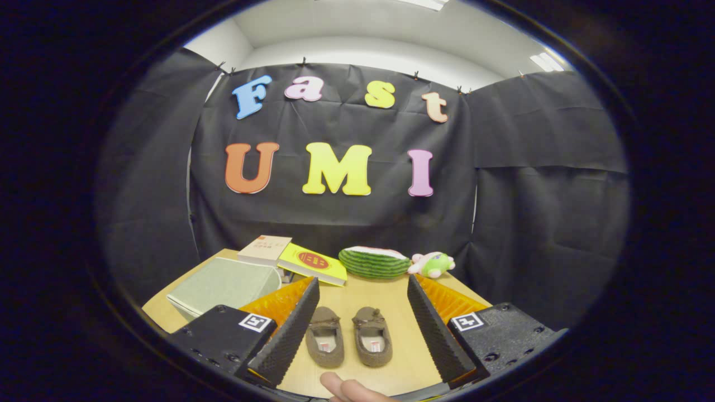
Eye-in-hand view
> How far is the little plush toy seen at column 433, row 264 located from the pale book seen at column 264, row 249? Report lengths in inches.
Approximately 27.2 inches
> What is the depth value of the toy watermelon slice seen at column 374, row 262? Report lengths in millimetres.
Approximately 690 millimetres
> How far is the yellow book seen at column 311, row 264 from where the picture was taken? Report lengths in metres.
Approximately 0.652 metres
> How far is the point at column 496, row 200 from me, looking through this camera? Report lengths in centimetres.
Approximately 92.2 centimetres
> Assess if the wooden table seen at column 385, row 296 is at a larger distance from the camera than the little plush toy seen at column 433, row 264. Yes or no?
No
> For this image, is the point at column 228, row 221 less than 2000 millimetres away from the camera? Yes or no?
Yes
